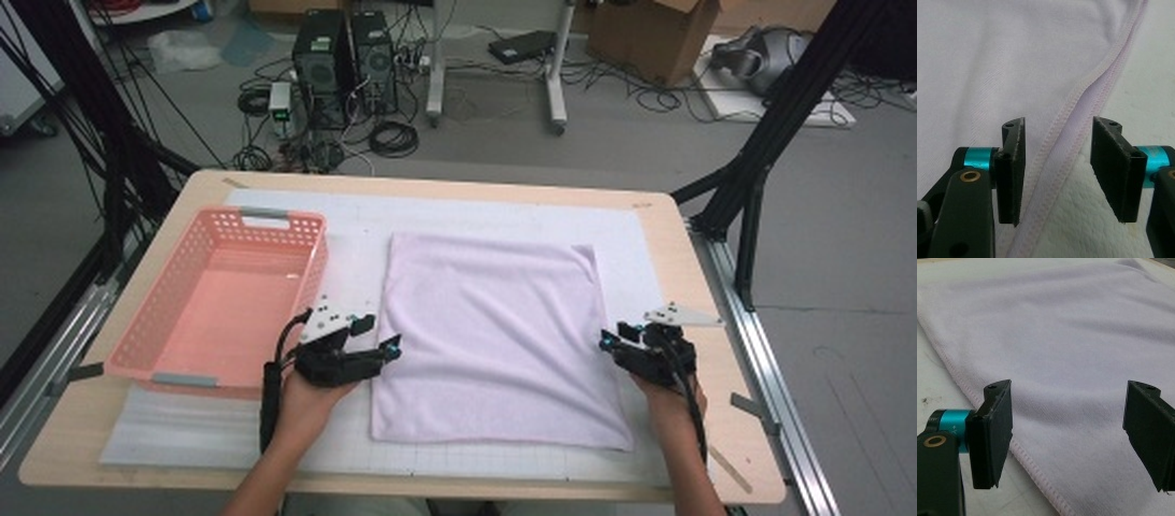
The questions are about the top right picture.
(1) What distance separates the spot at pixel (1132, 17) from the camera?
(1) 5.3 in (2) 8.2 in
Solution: (2) 8.2 in
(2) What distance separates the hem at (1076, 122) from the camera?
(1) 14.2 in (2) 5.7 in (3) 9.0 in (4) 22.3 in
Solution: (2) 5.7 in
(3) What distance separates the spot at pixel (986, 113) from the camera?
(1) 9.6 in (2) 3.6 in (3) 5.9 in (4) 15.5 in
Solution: (3) 5.9 in
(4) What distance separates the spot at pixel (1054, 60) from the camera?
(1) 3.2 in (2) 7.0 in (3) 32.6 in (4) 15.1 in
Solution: (2) 7.0 in
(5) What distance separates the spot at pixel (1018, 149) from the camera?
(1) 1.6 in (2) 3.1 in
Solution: (2) 3.1 in
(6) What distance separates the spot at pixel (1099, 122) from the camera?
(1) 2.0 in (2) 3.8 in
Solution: (2) 3.8 in
